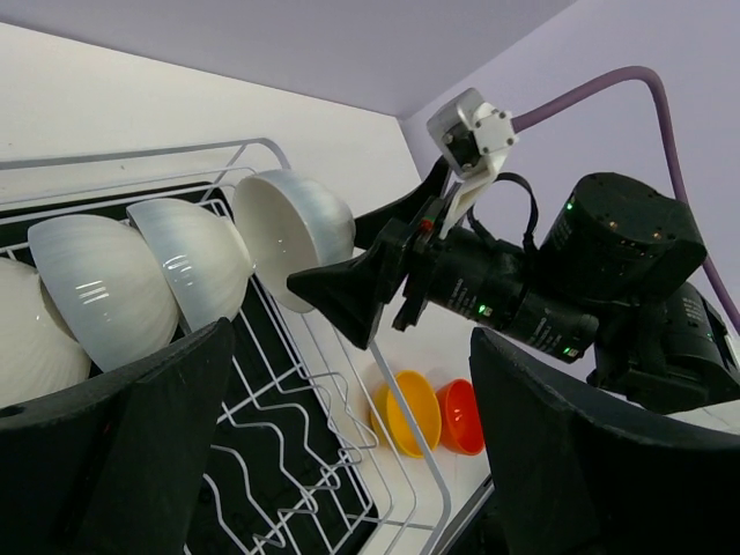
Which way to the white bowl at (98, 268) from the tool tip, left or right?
Left
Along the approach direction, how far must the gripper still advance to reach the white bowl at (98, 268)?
9.3 centimeters
